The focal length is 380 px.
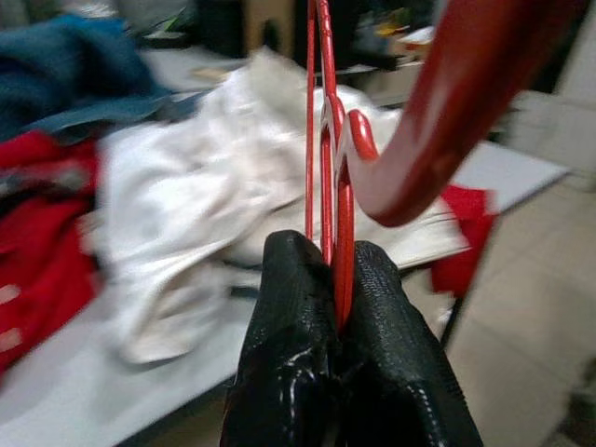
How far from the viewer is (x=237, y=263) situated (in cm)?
30.7

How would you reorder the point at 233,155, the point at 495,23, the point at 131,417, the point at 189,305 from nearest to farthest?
1. the point at 495,23
2. the point at 131,417
3. the point at 189,305
4. the point at 233,155

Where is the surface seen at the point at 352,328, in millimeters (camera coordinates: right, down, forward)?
(9, 18, 63)

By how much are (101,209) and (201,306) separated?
116 mm

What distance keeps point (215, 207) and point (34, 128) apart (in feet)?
0.537

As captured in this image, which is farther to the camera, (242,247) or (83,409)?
(242,247)

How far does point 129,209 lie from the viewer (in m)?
0.300

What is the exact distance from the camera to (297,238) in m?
0.085

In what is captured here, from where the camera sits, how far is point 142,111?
348mm

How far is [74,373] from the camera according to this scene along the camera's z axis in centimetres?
24.3

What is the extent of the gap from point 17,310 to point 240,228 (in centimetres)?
15.7

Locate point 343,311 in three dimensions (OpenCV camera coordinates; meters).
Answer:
(0.008, 0.016, 0.066)

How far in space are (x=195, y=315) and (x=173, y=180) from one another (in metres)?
0.117

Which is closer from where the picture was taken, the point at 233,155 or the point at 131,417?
the point at 131,417

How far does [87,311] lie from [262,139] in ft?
0.742

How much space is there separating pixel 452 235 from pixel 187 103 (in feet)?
0.997

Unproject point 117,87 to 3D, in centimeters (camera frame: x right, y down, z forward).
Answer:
(-20.7, -15.8, 44.5)

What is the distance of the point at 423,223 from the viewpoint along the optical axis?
308 mm

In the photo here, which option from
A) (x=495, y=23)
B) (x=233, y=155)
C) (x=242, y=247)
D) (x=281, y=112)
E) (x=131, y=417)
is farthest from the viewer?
(x=281, y=112)

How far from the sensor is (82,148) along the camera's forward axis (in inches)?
12.47

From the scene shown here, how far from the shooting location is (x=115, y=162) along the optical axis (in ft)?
1.025

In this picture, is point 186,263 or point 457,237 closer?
point 186,263

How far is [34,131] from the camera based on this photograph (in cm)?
30.9
